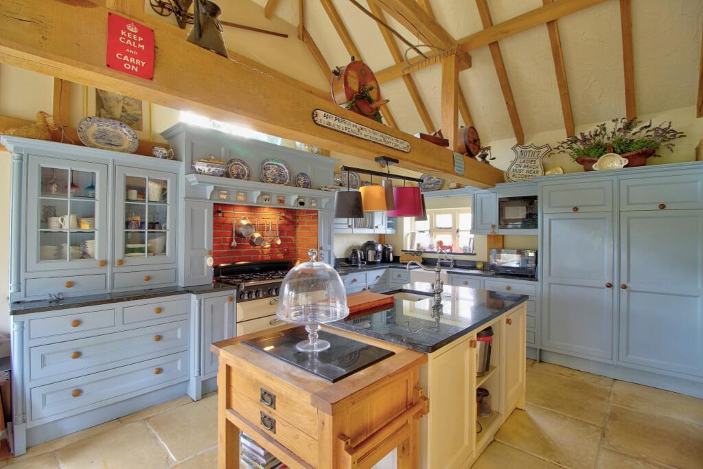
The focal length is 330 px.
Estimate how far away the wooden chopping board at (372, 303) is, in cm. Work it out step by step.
Edge pixels: (348, 307), (392, 296)
Real size ≈ 32.8 cm
Size in pixels = √((392 − 348)² + (307 − 296)²) = 45 px
Depth = focal length × real size ÷ size in pixels = 330 × 32.8 ÷ 45 = 240.5 cm
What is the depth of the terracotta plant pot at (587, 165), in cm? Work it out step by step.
Edge pixels: (575, 160), (597, 160)
Real size ≈ 24.1 cm
Size in pixels = 597 − 575 = 22 px
Depth = focal length × real size ÷ size in pixels = 330 × 24.1 ÷ 22 = 361.5 cm
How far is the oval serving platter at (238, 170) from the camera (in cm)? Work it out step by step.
Edge pixels: (227, 170), (250, 170)
Real size ≈ 23.4 cm
Size in pixels = 250 − 227 = 23 px
Depth = focal length × real size ÷ size in pixels = 330 × 23.4 ÷ 23 = 335.7 cm
